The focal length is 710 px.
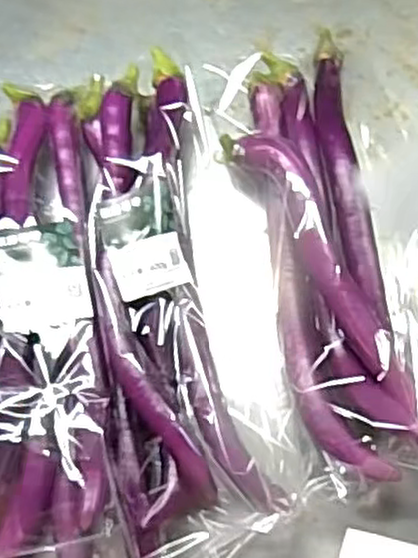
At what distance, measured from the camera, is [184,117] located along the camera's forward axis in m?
0.57

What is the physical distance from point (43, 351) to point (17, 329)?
0.081ft

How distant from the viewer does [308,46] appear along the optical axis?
0.65 meters

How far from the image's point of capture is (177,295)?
0.54m

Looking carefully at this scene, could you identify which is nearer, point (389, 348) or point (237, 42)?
point (389, 348)

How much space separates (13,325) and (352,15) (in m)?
0.42

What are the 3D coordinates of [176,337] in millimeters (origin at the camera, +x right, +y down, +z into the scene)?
(-23, 42, 527)

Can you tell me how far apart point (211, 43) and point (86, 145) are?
6.26 inches

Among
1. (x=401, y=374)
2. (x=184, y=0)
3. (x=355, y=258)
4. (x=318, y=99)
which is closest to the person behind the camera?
(x=401, y=374)

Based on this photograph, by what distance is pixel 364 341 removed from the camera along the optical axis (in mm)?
494

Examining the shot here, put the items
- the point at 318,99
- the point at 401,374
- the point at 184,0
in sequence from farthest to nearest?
the point at 184,0 → the point at 318,99 → the point at 401,374

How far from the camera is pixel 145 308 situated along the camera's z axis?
1.718 ft

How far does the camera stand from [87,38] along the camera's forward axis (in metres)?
0.68

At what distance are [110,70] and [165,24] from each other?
71mm

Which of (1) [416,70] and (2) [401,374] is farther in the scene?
(1) [416,70]

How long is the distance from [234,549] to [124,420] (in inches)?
4.57

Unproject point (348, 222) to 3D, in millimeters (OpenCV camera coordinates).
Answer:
(107, -44, 540)

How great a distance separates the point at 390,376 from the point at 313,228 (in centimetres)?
12.0

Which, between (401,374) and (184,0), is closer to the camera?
(401,374)

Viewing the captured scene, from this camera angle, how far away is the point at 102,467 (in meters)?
0.49

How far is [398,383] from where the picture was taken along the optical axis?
47.2cm

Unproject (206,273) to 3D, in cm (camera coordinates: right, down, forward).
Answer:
(-0.2, -0.5, 60.7)

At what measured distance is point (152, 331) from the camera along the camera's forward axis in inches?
20.42
